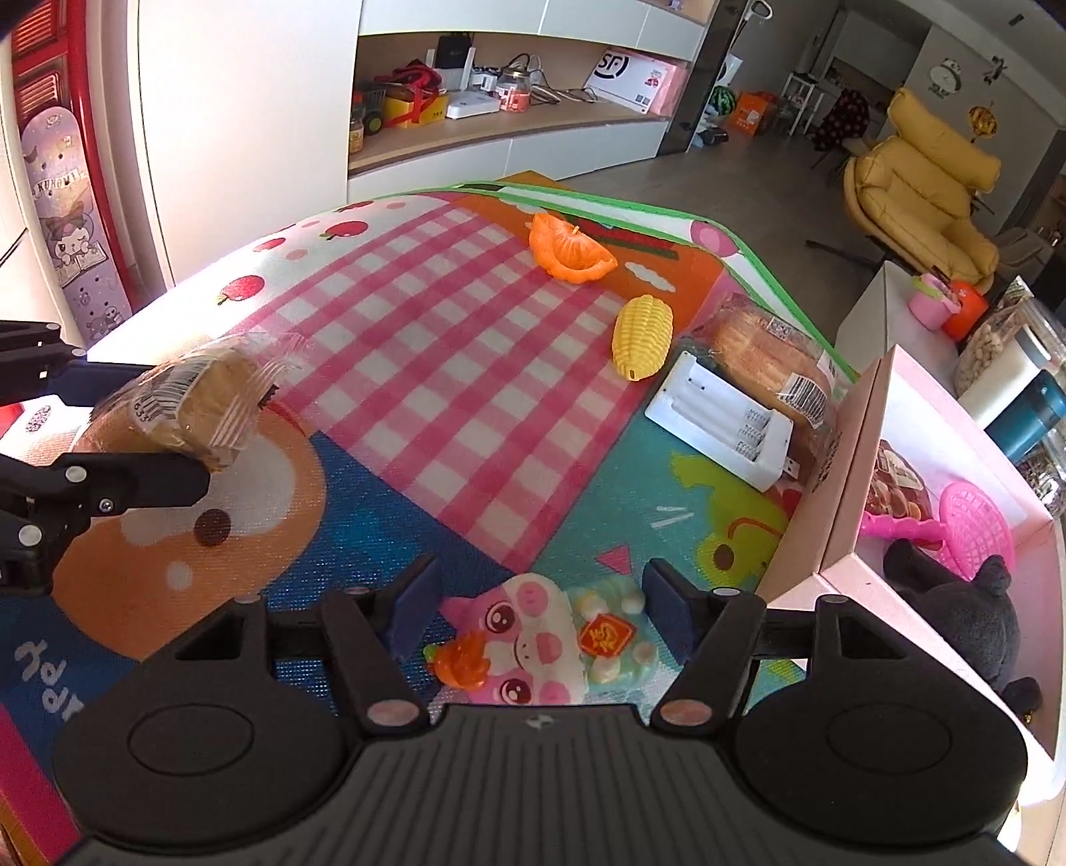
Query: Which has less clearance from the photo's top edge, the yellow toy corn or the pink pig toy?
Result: the yellow toy corn
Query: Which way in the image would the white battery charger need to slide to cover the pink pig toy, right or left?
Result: left
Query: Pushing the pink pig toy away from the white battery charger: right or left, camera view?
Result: left
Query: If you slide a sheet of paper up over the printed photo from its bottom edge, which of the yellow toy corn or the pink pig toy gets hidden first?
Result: the pink pig toy
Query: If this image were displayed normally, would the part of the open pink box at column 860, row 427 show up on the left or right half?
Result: right
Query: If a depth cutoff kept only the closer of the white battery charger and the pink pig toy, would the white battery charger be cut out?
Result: yes
